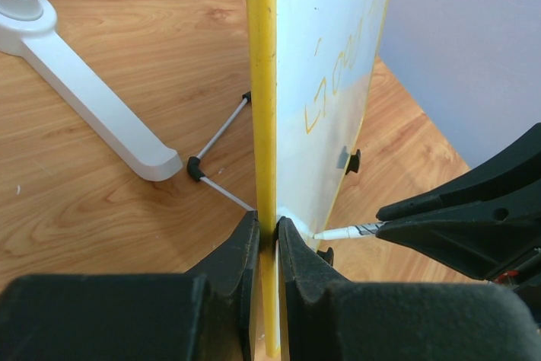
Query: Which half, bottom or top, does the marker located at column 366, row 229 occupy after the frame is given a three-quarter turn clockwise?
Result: top
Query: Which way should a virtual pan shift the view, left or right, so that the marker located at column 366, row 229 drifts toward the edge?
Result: left
